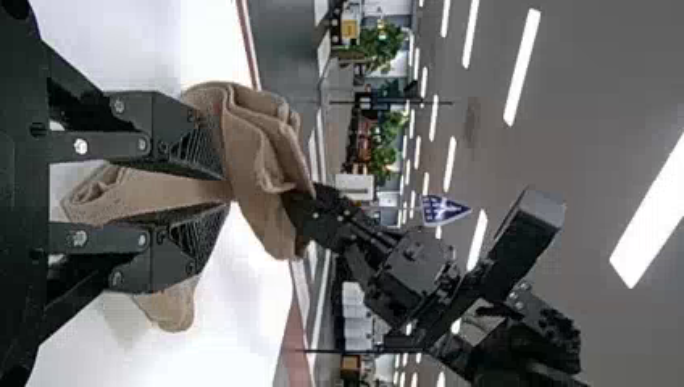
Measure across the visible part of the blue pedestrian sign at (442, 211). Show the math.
Physical span ≈ 49.6 cm
Edges: (423, 211), (470, 211)
Span in the image = 470 − 423 = 47 px
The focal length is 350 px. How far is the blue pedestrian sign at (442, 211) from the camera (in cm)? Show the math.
Distance from the camera = focal length × physical span ÷ span in the image = 350 × 49.6 ÷ 47 = 369.4 cm
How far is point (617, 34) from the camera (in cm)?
243.7
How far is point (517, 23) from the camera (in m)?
4.102
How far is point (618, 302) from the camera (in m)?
2.480
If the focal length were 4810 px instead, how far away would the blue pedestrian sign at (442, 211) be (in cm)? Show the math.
Distance from the camera = focal length × physical span ÷ span in the image = 4810 × 49.6 ÷ 47 = 5076.1 cm
